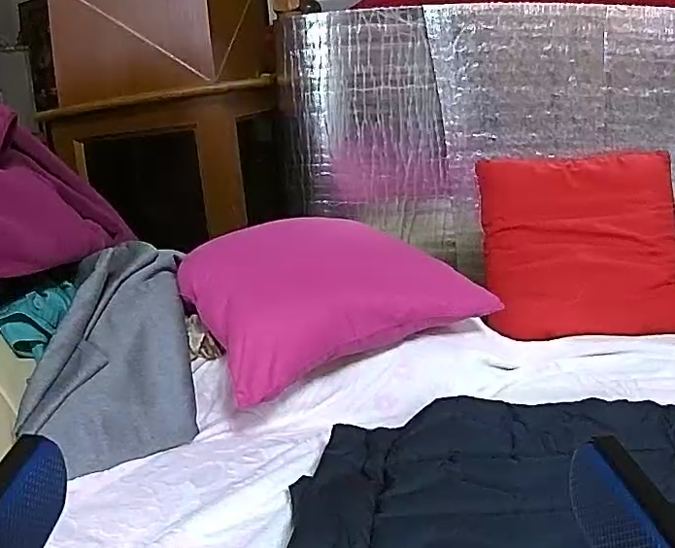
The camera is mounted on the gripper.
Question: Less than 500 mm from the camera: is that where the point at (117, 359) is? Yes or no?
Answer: no

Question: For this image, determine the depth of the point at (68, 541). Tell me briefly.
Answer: Approximately 560 mm.

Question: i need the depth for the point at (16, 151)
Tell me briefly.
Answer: 823 mm, roughly.

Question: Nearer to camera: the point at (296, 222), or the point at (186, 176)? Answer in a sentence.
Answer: The point at (296, 222) is nearer the lens.

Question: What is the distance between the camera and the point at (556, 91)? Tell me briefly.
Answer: About 1085 mm.

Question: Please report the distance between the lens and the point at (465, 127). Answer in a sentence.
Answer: It's roughly 1166 mm from the lens.

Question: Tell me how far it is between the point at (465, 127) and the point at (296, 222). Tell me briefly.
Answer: Estimated: 456 mm.

